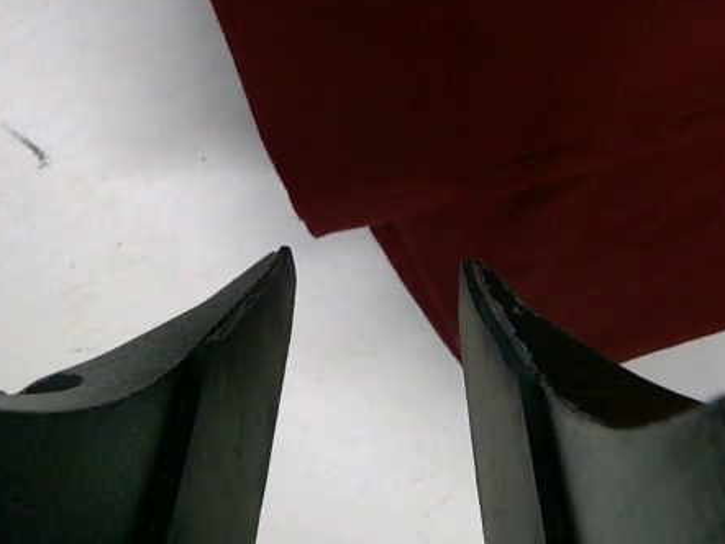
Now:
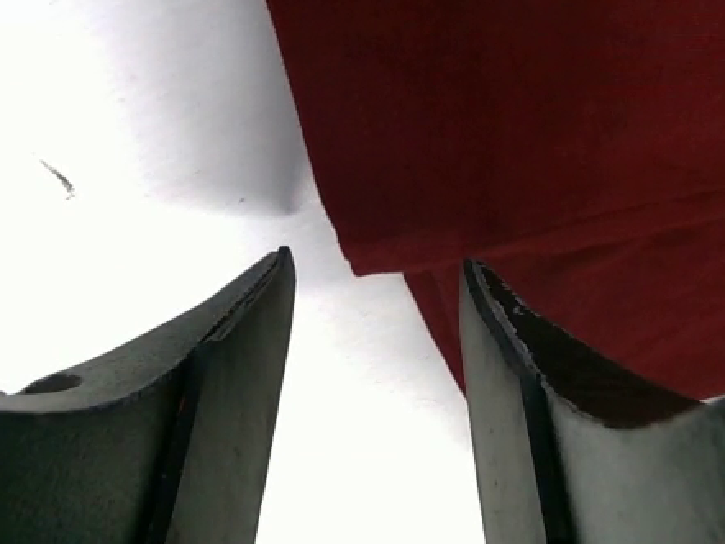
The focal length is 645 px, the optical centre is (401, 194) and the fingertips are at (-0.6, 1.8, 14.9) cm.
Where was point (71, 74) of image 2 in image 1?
[27, 45]
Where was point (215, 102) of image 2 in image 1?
[169, 61]
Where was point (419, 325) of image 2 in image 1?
[392, 277]
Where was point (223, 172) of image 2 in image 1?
[184, 132]
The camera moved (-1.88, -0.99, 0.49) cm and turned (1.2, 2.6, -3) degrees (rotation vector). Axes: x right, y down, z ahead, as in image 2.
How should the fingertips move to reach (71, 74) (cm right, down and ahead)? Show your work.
Match in image 1: (27, 45)
Lens distortion: small
With the camera's turn undone = (27, 45) rotated by (-1.2, -2.6, 3) degrees = (-3, 35)
Parallax in x = -3 - 71 = -74 px
Pixels from centre = -3 - 401 = -404 px
Depth = (focal length * move right - pixels from centre * move ahead) / parallax = (645 * (-1.88) - (-404) * 0.49) / (-74) = (-1212.6 - (-197.96)) / (-74) = -1014.64 / (-74) = 13.7 cm
Right of the camera = (x - centre x) * depth / focal length = (71 - 401) * 13.7 / 645 = -7.0 cm
Down from the camera = (y - centre y) * depth / focal length = (74 - 194) * 13.7 / 645 = -2.5 cm
Offset = (right, down, depth) - fingertips = (-7.0, -2.5, 13.7) - (-0.6, 1.8, 14.9) = (-6.4, -4.3, -1.2) cm
Is that point where the fingertips would close? no
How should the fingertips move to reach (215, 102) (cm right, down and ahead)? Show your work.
Match in image 1: (169, 61)
Lens distortion: small
With the camera's turn undone = (169, 61) rotated by (-1.2, -2.6, 3) degrees = (144, 60)
Parallax in x = 144 - 215 = -71 px
Pixels from centre = 144 - 401 = -257 px
Depth = (focal length * move right - pixels from centre * move ahead) / parallax = (645 * (-1.88) - (-257) * 0.49) / (-71) = (-1212.6 - (-125.93)) / (-71) = -1086.67 / (-71) = 15.3 cm
Right of the camera = (x - centre x) * depth / focal length = (215 - 401) * 15.3 / 645 = -4.4 cm
Down from the camera = (y - centre y) * depth / focal length = (102 - 194) * 15.3 / 645 = -2.2 cm
Offset = (right, down, depth) - fingertips = (-4.4, -2.2, 15.3) - (-0.6, 1.8, 14.9) = (-3.8, -4.0, 0.4) cm
Is that point where the fingertips would close? no
